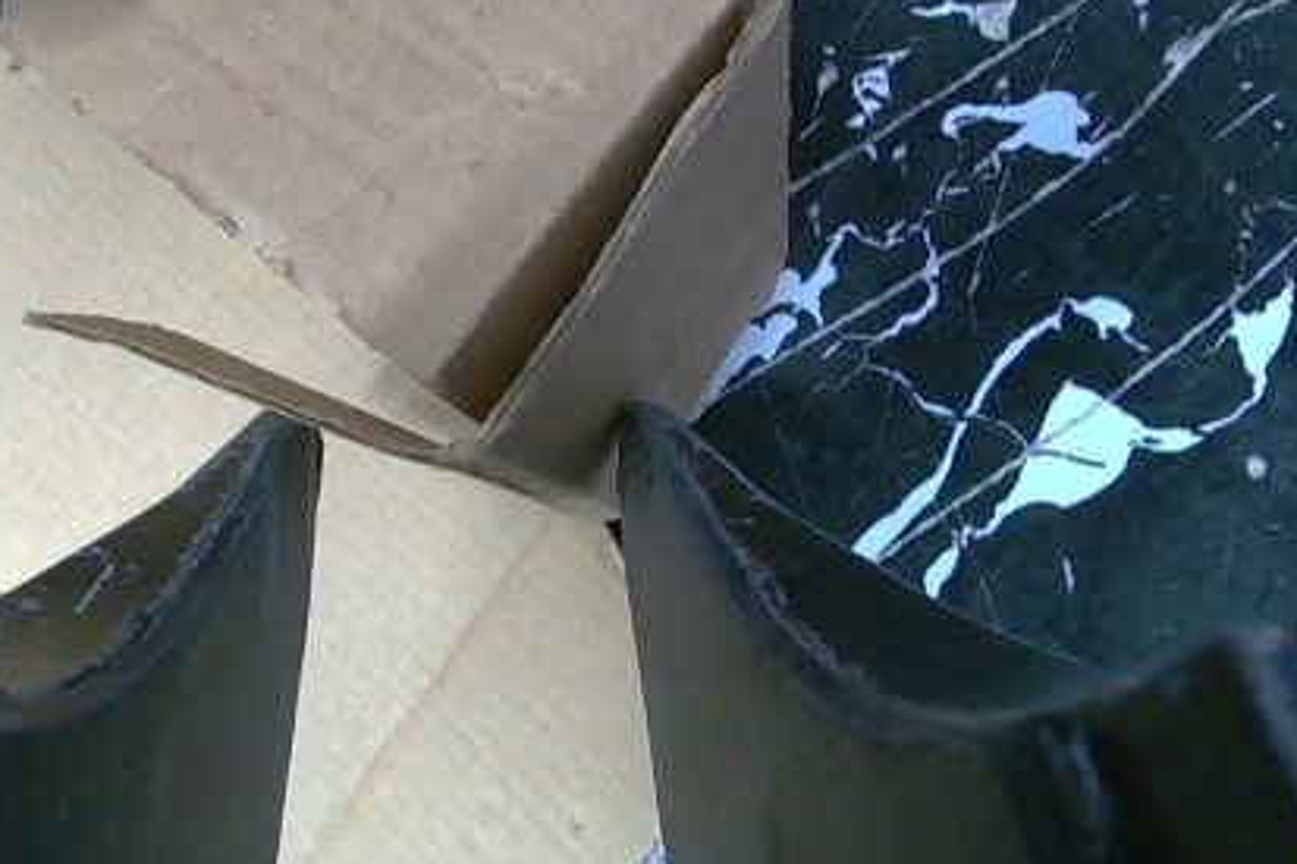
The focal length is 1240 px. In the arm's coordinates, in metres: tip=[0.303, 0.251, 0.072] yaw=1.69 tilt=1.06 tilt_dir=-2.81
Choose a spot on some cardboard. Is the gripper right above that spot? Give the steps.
Cardboard: pixel (469, 86)
Going straight down, the gripper lands at: (597, 448)
Gap right in the image ≈ 0.015 m (as if seen from straight overhead; perspective puts the point's pixel left of the landing spot)
Gap up in the image ≈ 0.031 m
Image right, in the arm's axes = (cos(yaw), sin(yaw)) = (cos(1.69), sin(1.69)) = (-0.119, 0.993)
Image up, in the arm's axes = (-sin(yaw), cos(yaw)) = (-0.993, -0.119)
Move = gap right × image right + gap up × image up = 0.015 × (-0.119, 0.993) + 0.031 × (-0.993, -0.119) = (-0.033, 0.011) m
New position = tip + move = (0.303, 0.251) + (-0.033, 0.011) = (0.270, 0.262) m
Length of the move = √((-0.033)² + 0.011²) = 0.035 m
Lined up (within 0.02 m)? 0.035 ≥ 0.02, so no
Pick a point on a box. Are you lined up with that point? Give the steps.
Box: pixel (337, 32)
Going straight down, the gripper lands at: (597, 448)
Gap right in the image ≈ 0.002 m
Gap up in the image ≈ 0.038 m
Image right, in the arm's axes = (cos(yaw), sin(yaw)) = (cos(1.69), sin(1.69)) = (-0.119, 0.993)
Image up, in the arm's axes = (-sin(yaw), cos(yaw)) = (-0.993, -0.119)
Move = gap right × image right + gap up × image up = 0.002 × (-0.119, 0.993) + 0.038 × (-0.993, -0.119) = (-0.038, -0.003) m
New position = tip + move = (0.303, 0.251) + (-0.038, -0.003) = (0.265, 0.248) m
Length of the move = √((-0.038)² + (-0.003)²) = 0.038 m
Lined up (within 0.02 m)? 0.038 ≥ 0.02, so no
